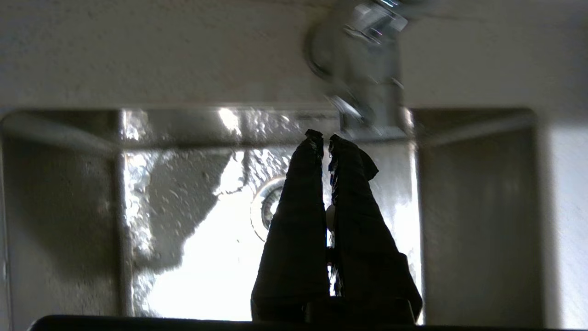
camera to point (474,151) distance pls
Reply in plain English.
Depth: 39.7 cm.
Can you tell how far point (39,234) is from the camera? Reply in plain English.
Point (39,234) sits about 26.6 cm away.
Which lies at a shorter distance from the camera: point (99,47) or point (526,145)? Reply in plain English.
Point (99,47), I think.
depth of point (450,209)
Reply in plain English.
The camera is 44.5 cm from point (450,209).
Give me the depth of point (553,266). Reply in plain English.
The camera is 33.2 cm from point (553,266).
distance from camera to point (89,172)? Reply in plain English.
Roughly 35.3 cm from the viewpoint.
